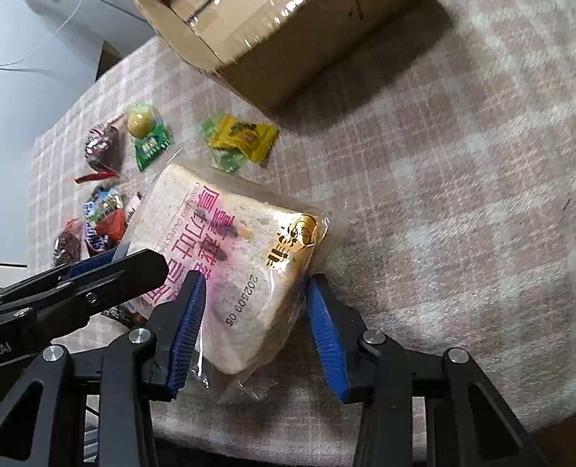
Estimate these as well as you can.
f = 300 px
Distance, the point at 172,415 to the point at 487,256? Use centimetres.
about 25.1 centimeters
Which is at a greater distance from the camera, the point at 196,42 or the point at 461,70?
the point at 196,42
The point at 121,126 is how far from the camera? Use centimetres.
about 25.6 centimeters
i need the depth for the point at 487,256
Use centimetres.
about 12.7 centimeters
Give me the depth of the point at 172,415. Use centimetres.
about 20.0 centimeters
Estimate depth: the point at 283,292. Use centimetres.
about 12.2 centimeters
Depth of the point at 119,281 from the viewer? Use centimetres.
about 11.2 centimeters
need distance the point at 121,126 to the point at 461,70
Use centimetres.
about 30.5 centimeters
